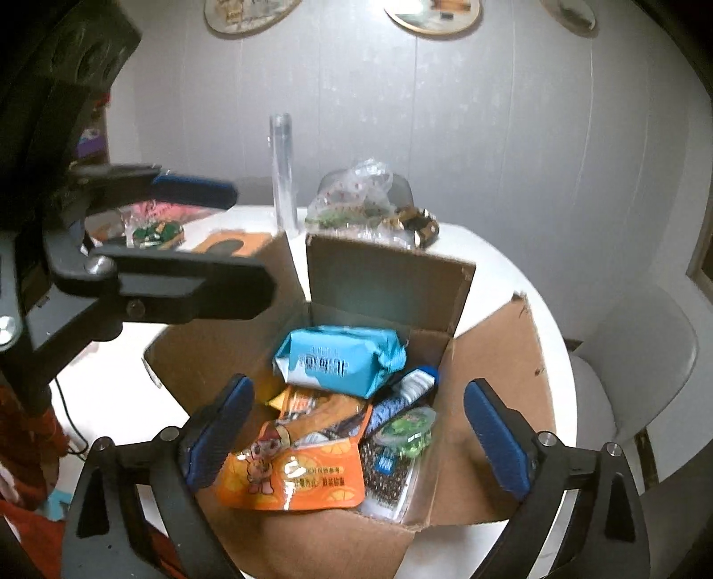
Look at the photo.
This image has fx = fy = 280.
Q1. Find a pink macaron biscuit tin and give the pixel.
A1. There isn't a pink macaron biscuit tin in this view.

Q2. Give me the difference in range between the white desk near column 503, row 276 and the point at column 440, row 288, the first being farther. Round it. Reply in plain English.
A2. The gap is 34 cm.

Q3. Point to an open cardboard box.
A3. column 495, row 356

Q4. distance camera the blue packet near column 338, row 361
Round it. Reply in plain English.
A4. Looks like 18 cm.

Q5. Camera-to-point at column 145, row 412 range? Round it. Reply in plain English.
A5. Roughly 25 cm from the viewpoint.

